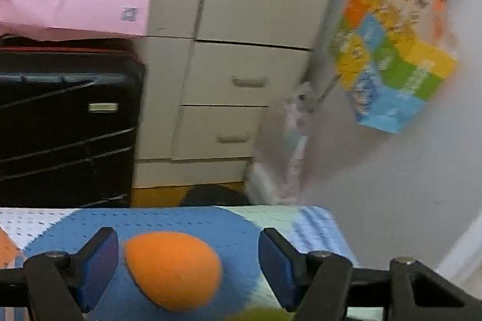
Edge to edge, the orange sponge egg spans 4.6 centimetres.
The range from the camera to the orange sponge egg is 18.0 centimetres.
